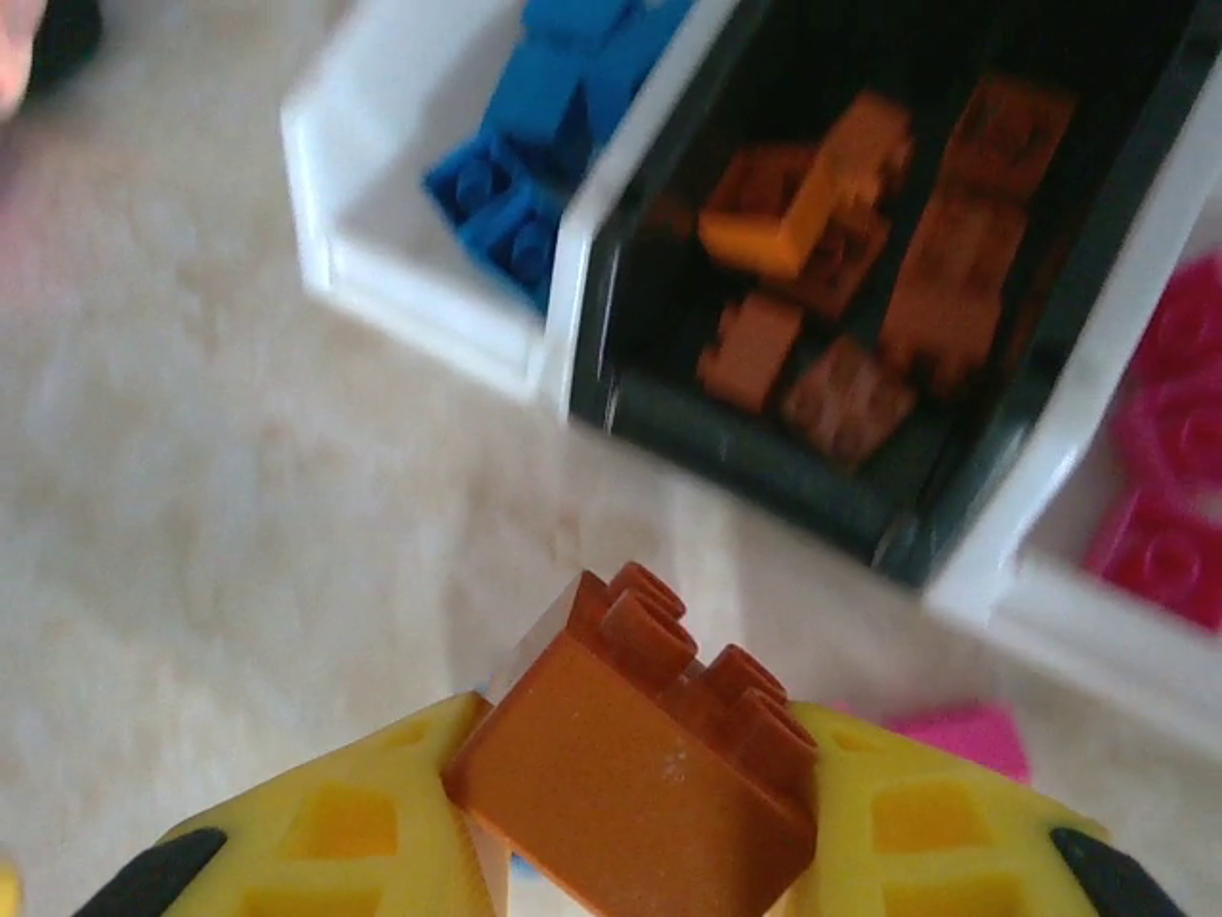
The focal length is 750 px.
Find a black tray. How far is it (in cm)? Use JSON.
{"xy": [791, 62], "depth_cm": 24.5}
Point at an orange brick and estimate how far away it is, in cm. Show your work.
Position in the image: (642, 772)
Edge pixels: (523, 665), (791, 879)
Size in pixels = √((791 - 523)² + (879 - 665)²) = 343 px
Physical size ≈ 3.1 cm
Depth = focal length · physical size / size in pixels = 750 · 3.1 / 343 = 6.8 cm
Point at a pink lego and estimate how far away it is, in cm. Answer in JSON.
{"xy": [1156, 549], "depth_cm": 20.5}
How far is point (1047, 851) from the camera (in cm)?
6.0
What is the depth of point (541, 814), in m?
0.066
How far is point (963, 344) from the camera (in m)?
0.221
